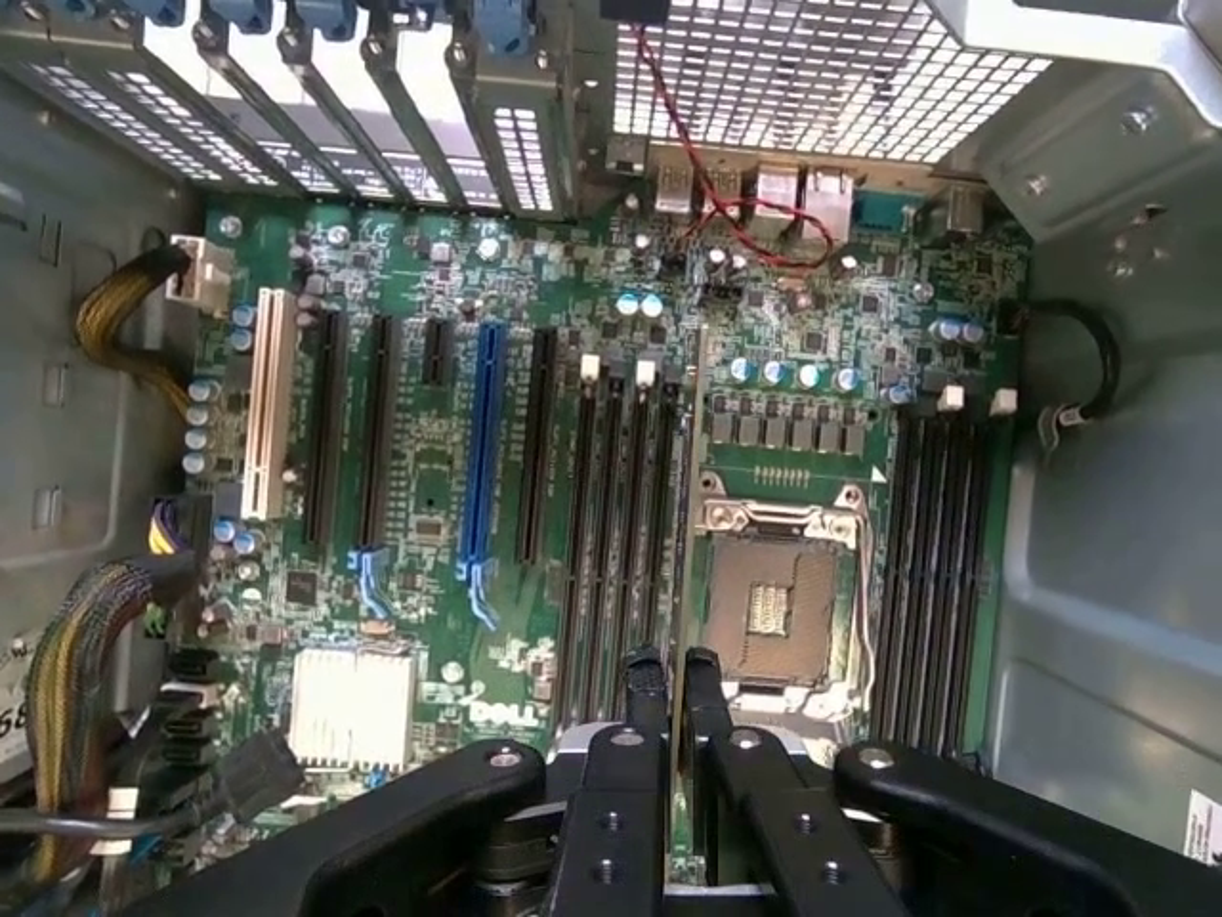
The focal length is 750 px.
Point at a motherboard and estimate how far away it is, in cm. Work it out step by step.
Pixel: (499, 453)
Edge pixels: (211, 516), (1002, 510)
Size in pixels = √((1002 - 211)² + (516 - 510)²) = 791 px
Actual size ≈ 31.1 cm
Depth = focal length × actual size / size in pixels = 750 × 31.1 / 791 = 29.5 cm
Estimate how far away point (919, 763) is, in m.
0.102
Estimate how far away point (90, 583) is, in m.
0.216
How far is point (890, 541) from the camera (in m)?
0.294
